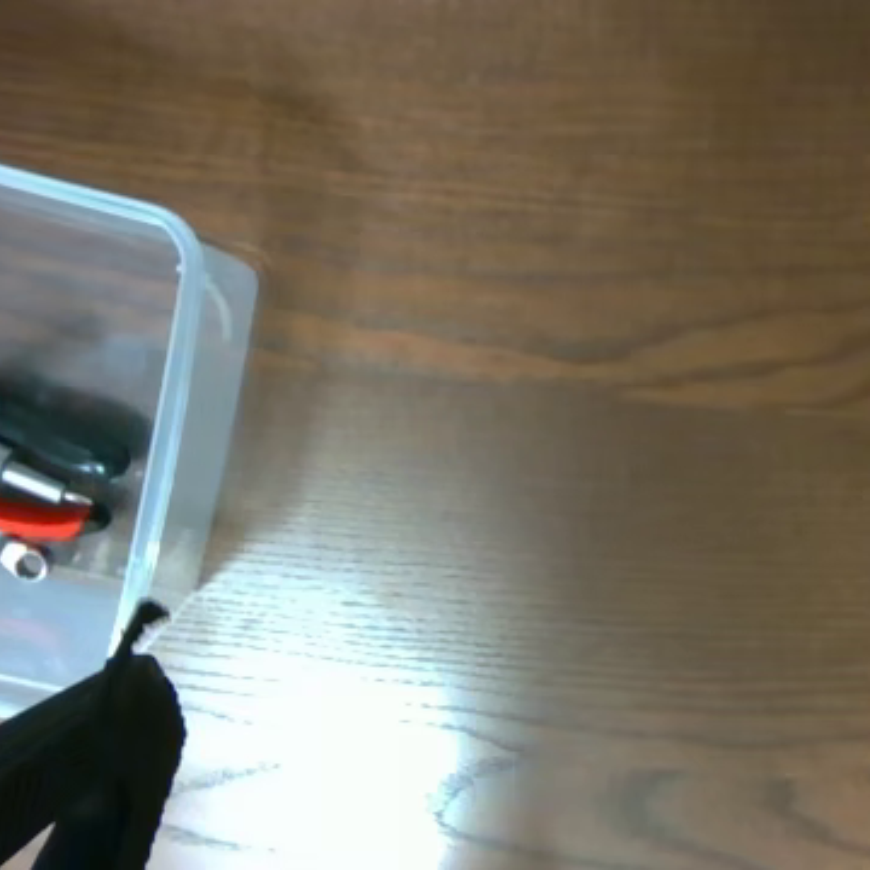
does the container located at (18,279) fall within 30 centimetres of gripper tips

no

